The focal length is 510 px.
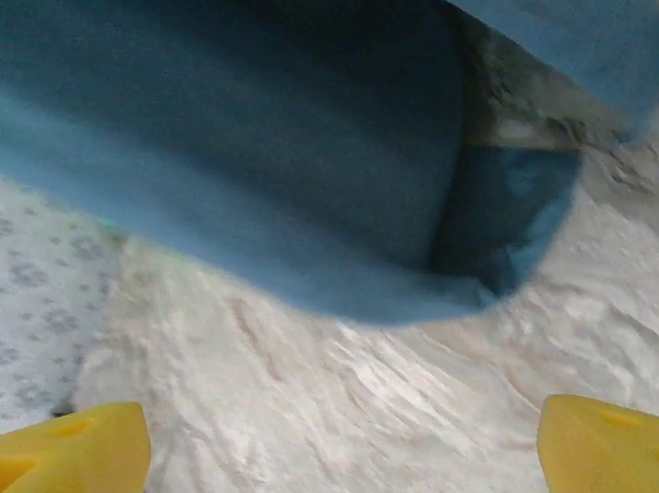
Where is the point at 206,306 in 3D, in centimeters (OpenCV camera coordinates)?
(-13.7, 6.7, 57.8)

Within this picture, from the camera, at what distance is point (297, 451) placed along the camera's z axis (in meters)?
0.43

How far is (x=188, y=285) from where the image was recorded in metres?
0.62

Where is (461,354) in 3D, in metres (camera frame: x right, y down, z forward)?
(0.090, 0.074, 0.351)

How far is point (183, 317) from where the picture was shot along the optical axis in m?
0.60

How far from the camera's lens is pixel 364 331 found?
16.29 inches

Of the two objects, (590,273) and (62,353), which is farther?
(62,353)

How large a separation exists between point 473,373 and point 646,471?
11.34 inches

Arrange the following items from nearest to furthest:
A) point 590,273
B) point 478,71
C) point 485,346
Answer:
point 590,273
point 485,346
point 478,71

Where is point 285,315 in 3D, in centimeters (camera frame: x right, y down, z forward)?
(-4.1, 6.4, 48.4)

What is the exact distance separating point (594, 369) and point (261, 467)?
0.29 meters

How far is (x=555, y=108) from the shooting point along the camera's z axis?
35.2 cm

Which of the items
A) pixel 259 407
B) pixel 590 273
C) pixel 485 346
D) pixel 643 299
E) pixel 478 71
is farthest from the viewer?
pixel 259 407

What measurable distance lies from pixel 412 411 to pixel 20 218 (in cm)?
63.2

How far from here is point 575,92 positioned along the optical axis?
34.5 cm

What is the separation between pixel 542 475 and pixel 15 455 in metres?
0.30

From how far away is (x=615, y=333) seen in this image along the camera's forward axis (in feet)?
0.95

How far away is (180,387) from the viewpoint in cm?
56.8

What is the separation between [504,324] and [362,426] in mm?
135

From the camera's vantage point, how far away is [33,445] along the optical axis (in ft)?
0.25

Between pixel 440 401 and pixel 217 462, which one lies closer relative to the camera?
pixel 440 401

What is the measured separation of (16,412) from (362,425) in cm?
61.7
